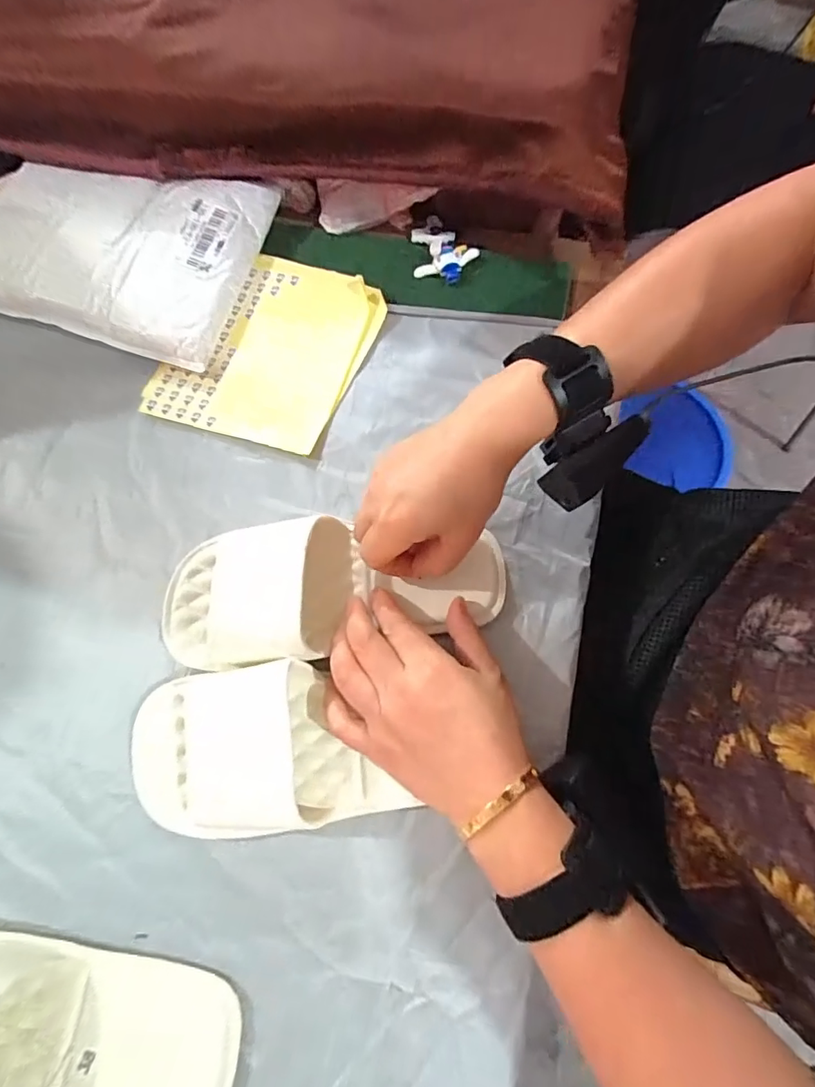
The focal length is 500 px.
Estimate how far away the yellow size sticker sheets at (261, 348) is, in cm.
43.6
